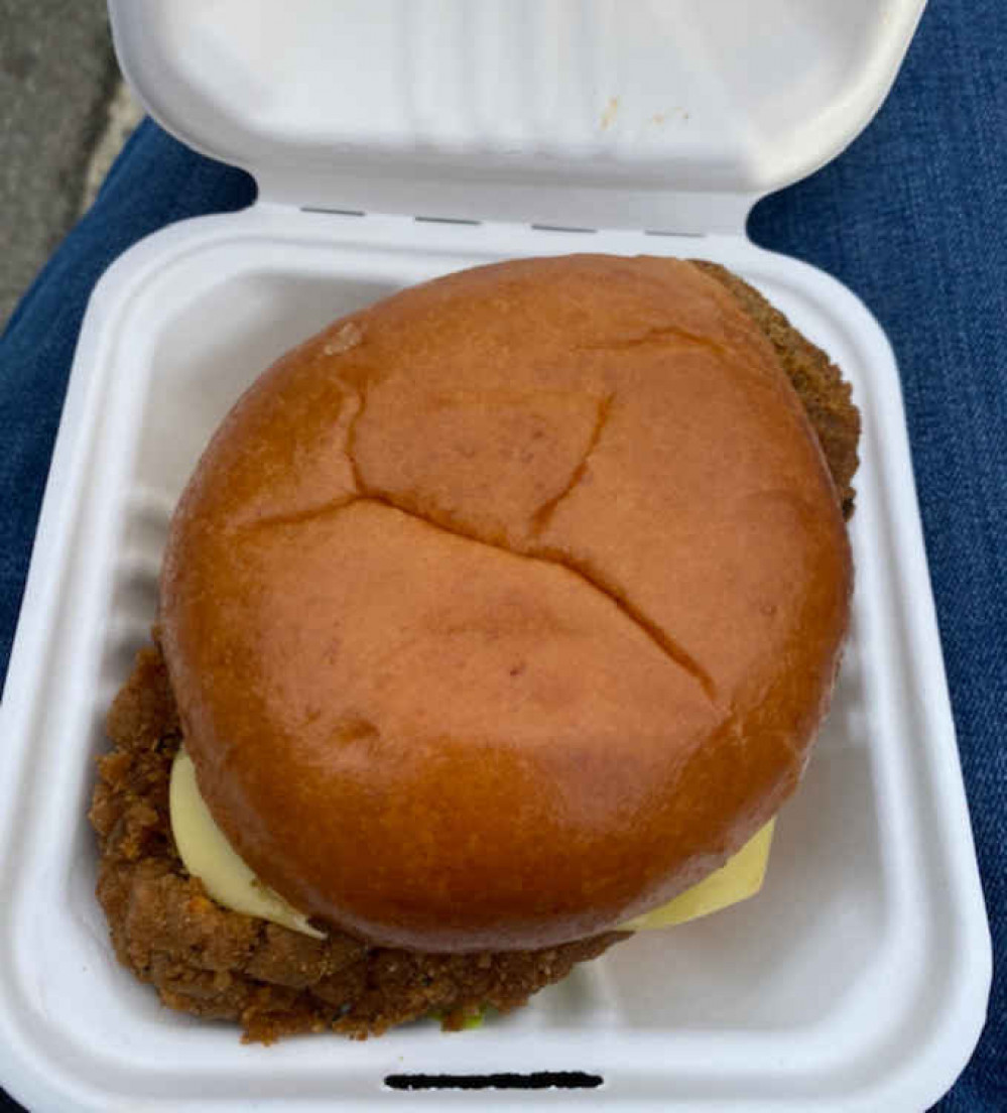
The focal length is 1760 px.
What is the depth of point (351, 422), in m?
0.285
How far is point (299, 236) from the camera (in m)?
0.355
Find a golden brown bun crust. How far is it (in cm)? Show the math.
Pixel: (506, 601)
Opposite edges: (272, 885), (746, 318)
Span in the image = sqrt((746 - 272)^2 + (885 - 318)^2) = 739 px
Real span ≈ 11.5 cm
Depth = focal length * real span / span in the image = 1760 * 11.5 / 739 = 27.4 cm
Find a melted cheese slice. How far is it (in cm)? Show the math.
Pixel: (271, 906)
Opposite edges: (178, 848), (752, 892)
Span in the image = sqrt((752 - 178)^2 + (892 - 848)^2) = 576 px
Real span ≈ 9.7 cm
Depth = focal length * real span / span in the image = 1760 * 9.7 / 576 = 29.6 cm
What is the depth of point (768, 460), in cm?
28.2
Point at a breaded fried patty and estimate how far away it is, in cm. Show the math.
Pixel: (335, 964)
Opposite edges: (162, 997), (853, 407)
Span in the image = sqrt((853 - 162)^2 + (997 - 407)^2) = 909 px
Real span ≈ 15.3 cm
Depth = focal length * real span / span in the image = 1760 * 15.3 / 909 = 29.6 cm
